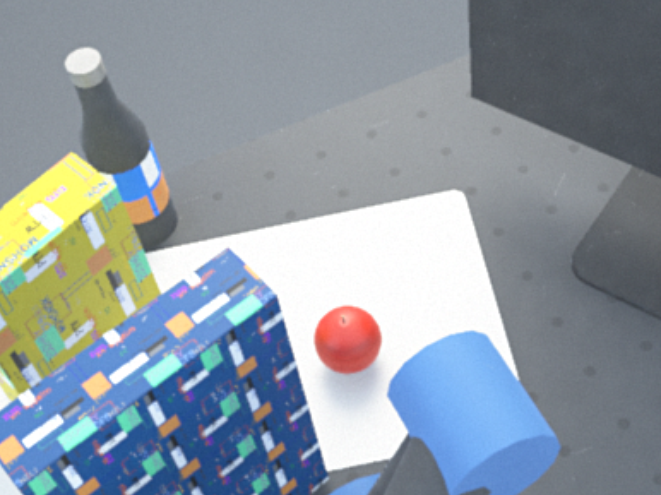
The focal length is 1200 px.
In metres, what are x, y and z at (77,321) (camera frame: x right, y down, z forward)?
(-0.215, 0.063, 1.028)

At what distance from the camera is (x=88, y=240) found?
982mm

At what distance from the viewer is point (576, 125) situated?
1.08 m

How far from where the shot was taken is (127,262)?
1.04 meters

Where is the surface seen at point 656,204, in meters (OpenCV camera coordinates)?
(0.310, -0.041, 1.136)

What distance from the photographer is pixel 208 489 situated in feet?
2.92

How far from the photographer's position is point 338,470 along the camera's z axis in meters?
1.03

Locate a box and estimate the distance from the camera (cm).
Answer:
[45,276], 96.6 cm

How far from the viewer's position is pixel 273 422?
895 mm

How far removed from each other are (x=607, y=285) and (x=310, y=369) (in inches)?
11.03

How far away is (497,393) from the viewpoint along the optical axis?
0.71 metres

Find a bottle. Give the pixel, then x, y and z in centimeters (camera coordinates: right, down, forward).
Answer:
(122,149), at (-18.6, -8.7, 107.8)

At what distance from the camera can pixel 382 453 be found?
3.383 feet

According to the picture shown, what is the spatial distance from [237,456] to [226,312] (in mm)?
152

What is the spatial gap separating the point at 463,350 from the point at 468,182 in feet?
1.59
